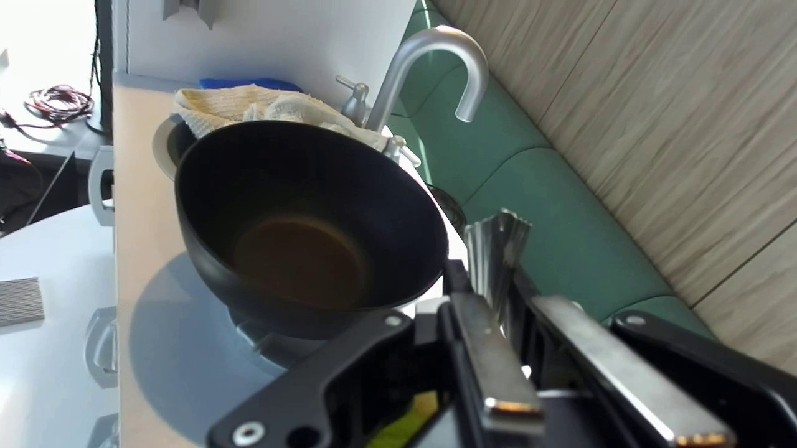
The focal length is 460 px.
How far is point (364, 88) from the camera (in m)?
0.496
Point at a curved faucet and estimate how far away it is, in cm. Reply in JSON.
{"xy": [441, 38], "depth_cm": 41.7}
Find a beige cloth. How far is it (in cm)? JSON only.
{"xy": [214, 107], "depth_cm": 44.5}
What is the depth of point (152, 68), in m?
0.471
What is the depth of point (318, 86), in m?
0.560
